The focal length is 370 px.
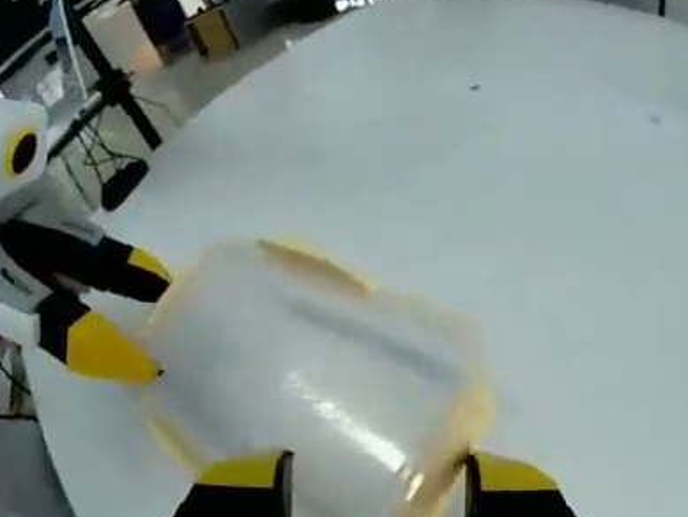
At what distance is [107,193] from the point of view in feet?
1.69

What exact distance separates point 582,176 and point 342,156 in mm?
223

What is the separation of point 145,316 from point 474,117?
37.2 cm

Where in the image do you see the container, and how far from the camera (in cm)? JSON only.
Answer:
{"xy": [319, 392], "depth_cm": 21.1}

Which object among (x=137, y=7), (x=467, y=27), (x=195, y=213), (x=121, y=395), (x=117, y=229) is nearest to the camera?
(x=121, y=395)

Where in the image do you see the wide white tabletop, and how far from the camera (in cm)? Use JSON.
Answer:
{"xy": [639, 268], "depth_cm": 18.9}

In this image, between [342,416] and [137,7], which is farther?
[137,7]

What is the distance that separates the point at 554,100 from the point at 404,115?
0.544ft

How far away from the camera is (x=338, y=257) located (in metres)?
0.28

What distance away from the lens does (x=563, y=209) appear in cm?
23.8

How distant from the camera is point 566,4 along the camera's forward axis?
55.4 cm

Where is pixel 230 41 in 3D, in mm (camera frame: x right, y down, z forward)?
(-1538, -2911, 4254)

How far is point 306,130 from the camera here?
425mm

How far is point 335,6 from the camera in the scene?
4096 mm

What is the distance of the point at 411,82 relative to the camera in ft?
1.41

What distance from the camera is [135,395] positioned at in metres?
0.26

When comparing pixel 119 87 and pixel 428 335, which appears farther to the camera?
pixel 119 87

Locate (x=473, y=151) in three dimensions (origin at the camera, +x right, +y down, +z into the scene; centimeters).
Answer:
(11.2, -9.6, 30.8)

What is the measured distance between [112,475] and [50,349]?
6.34 inches
